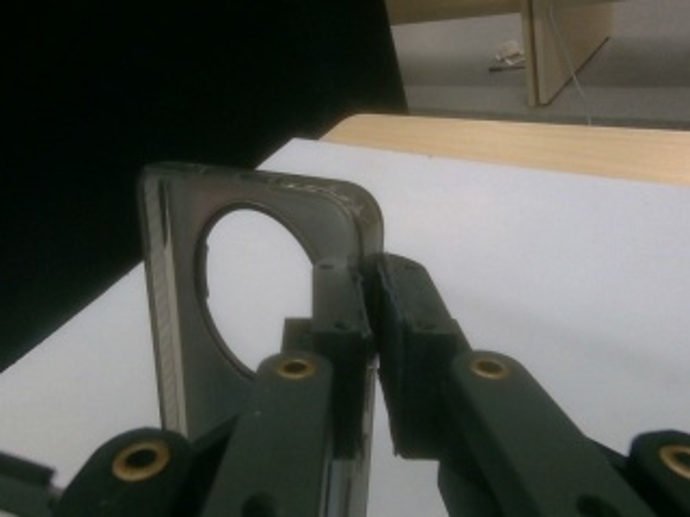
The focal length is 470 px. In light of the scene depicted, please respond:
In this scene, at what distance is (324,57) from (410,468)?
1359mm

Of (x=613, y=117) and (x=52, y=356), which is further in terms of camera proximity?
(x=613, y=117)

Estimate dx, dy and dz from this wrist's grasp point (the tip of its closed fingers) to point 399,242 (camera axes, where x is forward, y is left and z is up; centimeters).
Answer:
(24.5, -3.8, 1.9)

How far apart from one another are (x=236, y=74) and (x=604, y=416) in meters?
1.173

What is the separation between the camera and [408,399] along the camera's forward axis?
7.8 centimetres

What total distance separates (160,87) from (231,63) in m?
0.272

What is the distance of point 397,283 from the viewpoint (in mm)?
95

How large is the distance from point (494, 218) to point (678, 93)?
158.3 cm

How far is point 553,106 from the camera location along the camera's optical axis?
1.682m

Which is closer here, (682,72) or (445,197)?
(445,197)

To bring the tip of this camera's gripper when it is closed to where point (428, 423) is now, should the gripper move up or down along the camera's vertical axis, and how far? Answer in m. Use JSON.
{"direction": "down", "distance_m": 0.021}

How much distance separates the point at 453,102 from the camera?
1916mm

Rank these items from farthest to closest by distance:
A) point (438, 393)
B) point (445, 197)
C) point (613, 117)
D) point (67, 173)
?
1. point (613, 117)
2. point (67, 173)
3. point (445, 197)
4. point (438, 393)

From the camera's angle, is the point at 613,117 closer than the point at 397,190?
No

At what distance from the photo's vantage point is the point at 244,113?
120.7 cm

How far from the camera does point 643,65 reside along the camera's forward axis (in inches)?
66.84

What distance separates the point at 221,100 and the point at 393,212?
2.872 feet

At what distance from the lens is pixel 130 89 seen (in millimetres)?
884

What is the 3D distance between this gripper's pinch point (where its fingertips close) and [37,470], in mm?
113

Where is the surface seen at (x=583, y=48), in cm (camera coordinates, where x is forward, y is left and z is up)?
(174.1, -86.4, 76.5)

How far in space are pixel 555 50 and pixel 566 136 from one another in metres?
1.429

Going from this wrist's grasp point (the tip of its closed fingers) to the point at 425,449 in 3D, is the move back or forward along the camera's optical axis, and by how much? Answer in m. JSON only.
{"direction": "back", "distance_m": 0.034}

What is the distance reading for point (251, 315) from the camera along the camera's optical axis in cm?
35.0

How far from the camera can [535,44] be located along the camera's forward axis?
5.118 ft

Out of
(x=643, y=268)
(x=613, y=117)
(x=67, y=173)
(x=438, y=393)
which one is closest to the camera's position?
(x=438, y=393)

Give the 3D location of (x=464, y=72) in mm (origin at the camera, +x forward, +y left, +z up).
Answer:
(2085, -523, 820)

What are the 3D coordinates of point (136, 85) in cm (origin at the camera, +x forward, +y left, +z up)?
(89.8, 40.9, 34.1)
